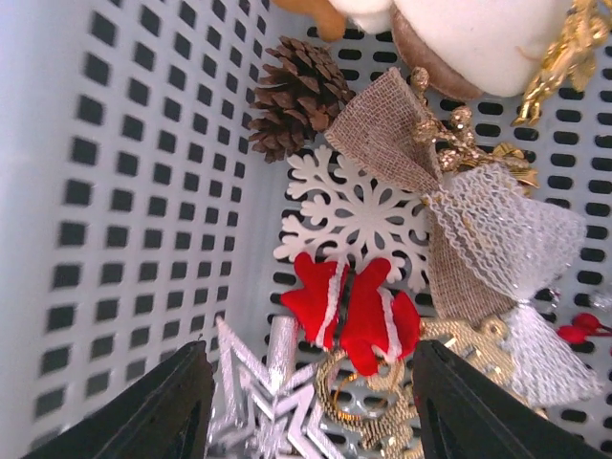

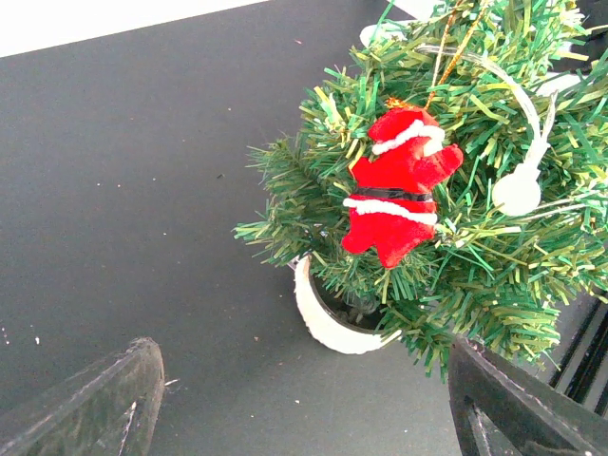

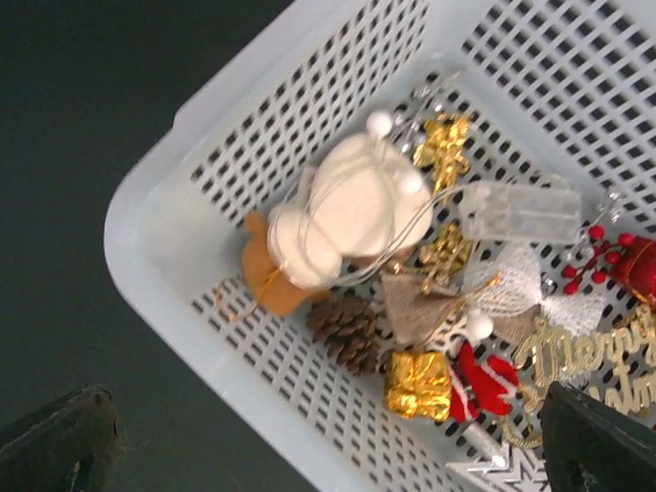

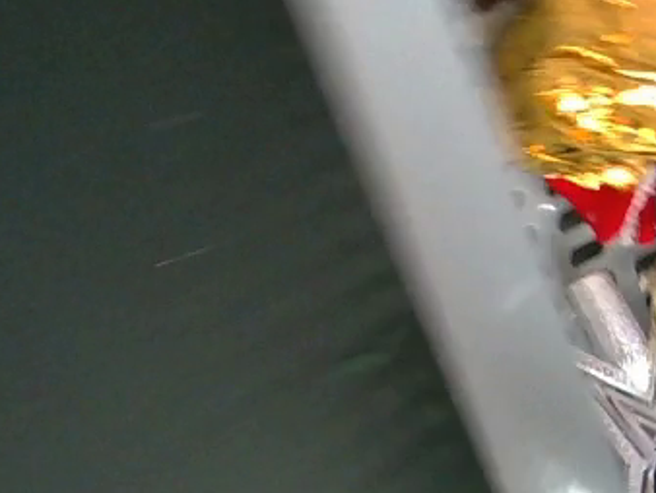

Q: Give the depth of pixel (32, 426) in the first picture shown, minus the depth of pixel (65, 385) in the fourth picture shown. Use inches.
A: -3.1 inches.
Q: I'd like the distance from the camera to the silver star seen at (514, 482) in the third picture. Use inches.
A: 10.4 inches.
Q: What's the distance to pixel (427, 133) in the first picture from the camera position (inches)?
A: 5.6 inches.
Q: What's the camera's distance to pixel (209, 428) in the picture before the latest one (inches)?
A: 10.7 inches.
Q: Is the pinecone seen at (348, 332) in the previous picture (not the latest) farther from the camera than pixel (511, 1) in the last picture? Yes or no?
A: Yes.
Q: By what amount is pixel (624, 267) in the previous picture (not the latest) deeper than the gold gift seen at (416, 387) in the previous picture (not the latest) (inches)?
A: 1.6 inches.
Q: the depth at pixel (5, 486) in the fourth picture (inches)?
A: 6.6 inches.
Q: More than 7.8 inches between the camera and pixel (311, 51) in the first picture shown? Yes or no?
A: No.
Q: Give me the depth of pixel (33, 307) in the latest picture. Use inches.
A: 6.5 inches.
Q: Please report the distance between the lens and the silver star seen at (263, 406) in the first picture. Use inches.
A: 5.6 inches.
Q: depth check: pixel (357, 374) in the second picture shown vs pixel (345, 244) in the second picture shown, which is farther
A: Pixel (357, 374) in the second picture shown.
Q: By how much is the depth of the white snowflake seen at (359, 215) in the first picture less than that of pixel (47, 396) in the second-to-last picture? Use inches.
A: 4.0 inches.
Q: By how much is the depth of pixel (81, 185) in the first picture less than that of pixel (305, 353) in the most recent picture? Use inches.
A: 3.5 inches.
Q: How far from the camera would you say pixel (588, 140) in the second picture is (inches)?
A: 5.7 inches.
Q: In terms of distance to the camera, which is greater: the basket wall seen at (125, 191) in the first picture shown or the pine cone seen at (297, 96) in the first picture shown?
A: The pine cone.
